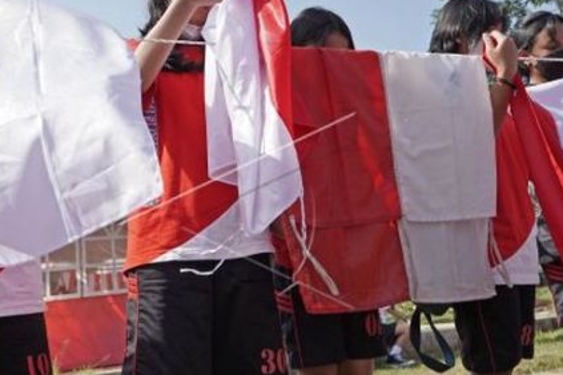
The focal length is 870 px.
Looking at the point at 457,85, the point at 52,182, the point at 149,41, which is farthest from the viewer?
the point at 457,85

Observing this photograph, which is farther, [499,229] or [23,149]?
[499,229]

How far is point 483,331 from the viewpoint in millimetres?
3316

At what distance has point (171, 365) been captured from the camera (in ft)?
8.57

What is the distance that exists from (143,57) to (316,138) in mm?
685

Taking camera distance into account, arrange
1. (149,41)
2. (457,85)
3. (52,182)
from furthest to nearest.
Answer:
(457,85)
(149,41)
(52,182)

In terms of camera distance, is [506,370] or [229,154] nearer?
[229,154]

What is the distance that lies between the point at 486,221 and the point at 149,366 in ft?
4.47

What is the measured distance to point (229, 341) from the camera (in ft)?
9.00

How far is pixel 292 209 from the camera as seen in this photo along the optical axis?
284cm

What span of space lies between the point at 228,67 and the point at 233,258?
0.60 m

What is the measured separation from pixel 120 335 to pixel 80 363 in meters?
0.68

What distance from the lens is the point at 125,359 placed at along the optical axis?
8.93 ft

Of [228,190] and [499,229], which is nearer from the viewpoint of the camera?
[228,190]

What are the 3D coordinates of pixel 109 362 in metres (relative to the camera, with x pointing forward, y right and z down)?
(11.15, -2.23, 2.27)

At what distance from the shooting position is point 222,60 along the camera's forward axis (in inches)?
107

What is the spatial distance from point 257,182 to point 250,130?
160mm

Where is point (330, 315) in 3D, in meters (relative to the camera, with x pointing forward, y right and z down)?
(3.04, 0.17, 0.45)

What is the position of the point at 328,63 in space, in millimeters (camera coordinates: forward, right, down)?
(3053, 160, -430)

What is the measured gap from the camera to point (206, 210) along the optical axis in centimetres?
273

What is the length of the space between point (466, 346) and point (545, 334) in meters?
8.65

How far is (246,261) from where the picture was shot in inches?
110

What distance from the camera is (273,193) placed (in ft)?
8.53
